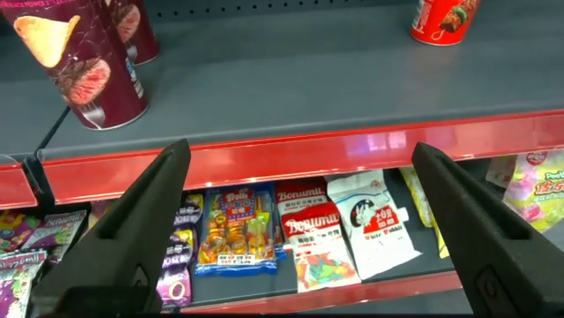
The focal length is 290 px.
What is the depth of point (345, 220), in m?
0.624
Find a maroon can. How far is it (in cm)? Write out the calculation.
Position in the image: (65, 27)
Opposite edges: (48, 74), (114, 26)
Size in pixels = sqrt((114 - 48)^2 + (74 - 26)^2) = 82 px
Real size ≈ 6.5 cm
Depth = focal length * real size / size in pixels = 290 * 6.5 / 82 = 23.0 cm
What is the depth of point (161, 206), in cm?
9.7
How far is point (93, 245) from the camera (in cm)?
7.5
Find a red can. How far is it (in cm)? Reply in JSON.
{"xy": [443, 17], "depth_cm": 35.2}
